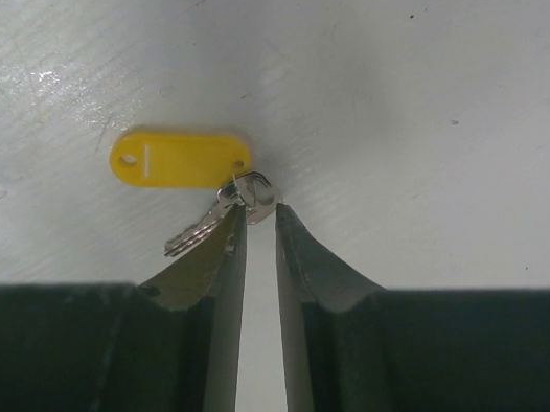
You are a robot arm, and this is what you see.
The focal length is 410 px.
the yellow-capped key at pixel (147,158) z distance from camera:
14.2cm
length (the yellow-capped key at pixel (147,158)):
4.9cm
